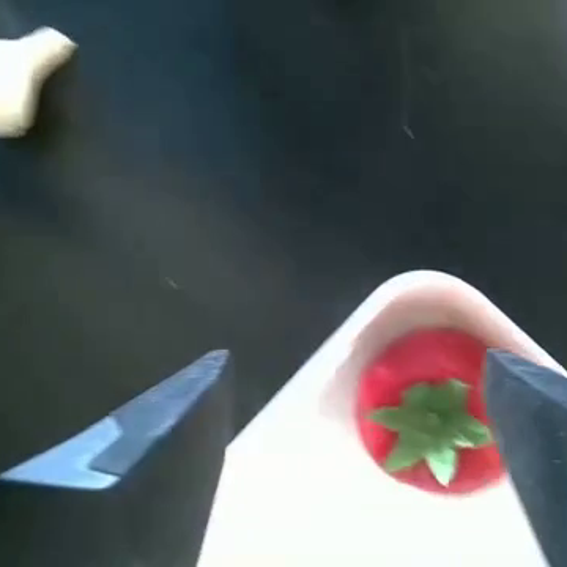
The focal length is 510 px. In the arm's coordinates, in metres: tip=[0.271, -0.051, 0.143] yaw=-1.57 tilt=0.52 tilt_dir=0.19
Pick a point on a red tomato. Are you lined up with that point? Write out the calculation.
Red tomato: at (432, 413)
Going straight down, the gripper lands at: (373, 366)
Error right in the image ≈ 0.022 m
Error up in the image ≈ -0.017 m
Image right, in the arm's axes = (cos(yaw), sin(yaw)) = (cos(-1.57), sin(-1.57)) = (0.001, -1.000)
Image up, in the arm's axes = (-sin(yaw), cos(yaw)) = (1.000, 0.001)
Move = error right * image right + error up * image up = 0.022 * (0.001, -1.000) + (-0.017) * (1.000, 0.001) = (-0.017, -0.022) m
Goal = tip + move = (0.271, -0.051) + (-0.017, -0.022) = (0.254, -0.073) m
Length of the move = sqrt((-0.017)^2 + (-0.022)^2) = 0.028 m
Lined up (within 0.02 m)? 0.028 >= 0.02, so no
